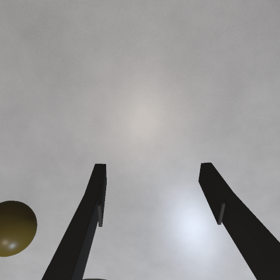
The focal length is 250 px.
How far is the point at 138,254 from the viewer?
0.245m

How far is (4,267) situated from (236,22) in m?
0.298

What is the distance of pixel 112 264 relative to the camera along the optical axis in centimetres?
25.1

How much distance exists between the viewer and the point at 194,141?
19.5 centimetres

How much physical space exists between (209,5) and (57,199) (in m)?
0.186

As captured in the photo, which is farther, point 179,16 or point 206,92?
point 206,92

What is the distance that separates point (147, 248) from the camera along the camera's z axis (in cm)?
24.2

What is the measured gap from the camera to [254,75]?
17.5 centimetres

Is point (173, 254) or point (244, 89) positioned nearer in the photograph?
point (244, 89)

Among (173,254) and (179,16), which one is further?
(173,254)

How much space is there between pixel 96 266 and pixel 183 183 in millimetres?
128

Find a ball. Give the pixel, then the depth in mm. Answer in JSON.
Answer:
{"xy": [8, 228], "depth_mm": 184}

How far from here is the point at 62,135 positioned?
0.192 meters

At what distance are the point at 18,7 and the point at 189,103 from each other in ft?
0.419

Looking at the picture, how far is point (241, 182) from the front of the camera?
0.211 meters

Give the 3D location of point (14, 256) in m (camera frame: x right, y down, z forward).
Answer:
(-0.124, 0.115, 0.246)

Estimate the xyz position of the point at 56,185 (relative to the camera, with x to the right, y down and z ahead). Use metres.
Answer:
(-0.070, 0.038, 0.211)

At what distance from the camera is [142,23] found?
16.1cm
